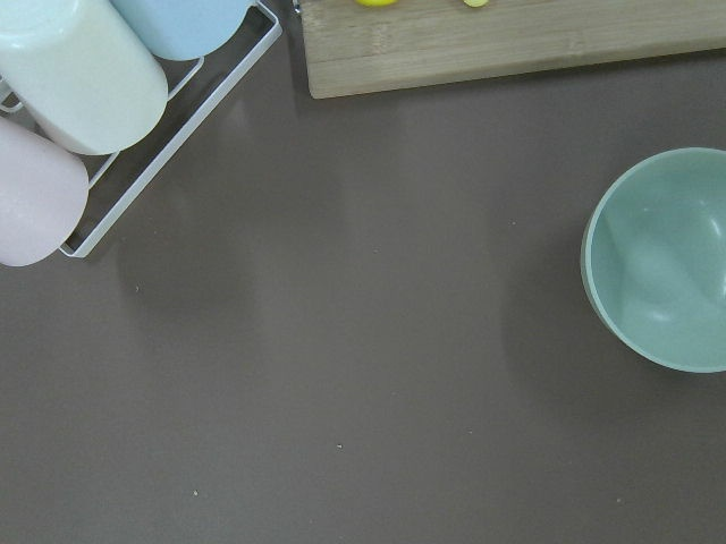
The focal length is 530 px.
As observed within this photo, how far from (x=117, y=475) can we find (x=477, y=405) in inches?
10.41

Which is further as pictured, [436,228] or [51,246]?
[436,228]

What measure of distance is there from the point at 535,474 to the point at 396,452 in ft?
0.323

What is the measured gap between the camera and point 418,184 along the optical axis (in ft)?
1.243

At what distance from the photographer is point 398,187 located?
37.9 cm

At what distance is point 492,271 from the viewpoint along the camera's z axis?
14.74 inches

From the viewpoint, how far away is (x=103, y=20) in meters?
0.253

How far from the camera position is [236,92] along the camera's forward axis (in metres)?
0.387

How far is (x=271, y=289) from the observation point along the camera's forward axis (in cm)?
38.1

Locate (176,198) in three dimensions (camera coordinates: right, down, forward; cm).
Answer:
(-13.7, -5.6, 38.7)

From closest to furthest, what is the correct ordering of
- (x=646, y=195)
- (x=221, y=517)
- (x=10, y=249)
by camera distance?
(x=10, y=249) → (x=646, y=195) → (x=221, y=517)

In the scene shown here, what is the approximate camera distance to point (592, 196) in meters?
0.373

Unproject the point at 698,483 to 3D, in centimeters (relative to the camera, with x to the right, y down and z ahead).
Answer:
(23.2, 14.5, 36.4)

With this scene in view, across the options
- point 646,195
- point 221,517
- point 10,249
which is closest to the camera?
point 10,249

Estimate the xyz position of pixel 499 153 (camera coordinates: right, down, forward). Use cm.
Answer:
(9.7, -8.7, 37.7)

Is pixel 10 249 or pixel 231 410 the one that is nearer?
pixel 10 249

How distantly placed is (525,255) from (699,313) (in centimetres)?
12.1

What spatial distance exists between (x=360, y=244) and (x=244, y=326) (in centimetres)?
10.3

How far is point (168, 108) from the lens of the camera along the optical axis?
0.385m

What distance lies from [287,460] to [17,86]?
0.280m

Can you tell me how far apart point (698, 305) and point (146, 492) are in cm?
41.0

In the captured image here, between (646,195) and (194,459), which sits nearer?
(646,195)

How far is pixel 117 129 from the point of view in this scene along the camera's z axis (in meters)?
0.292
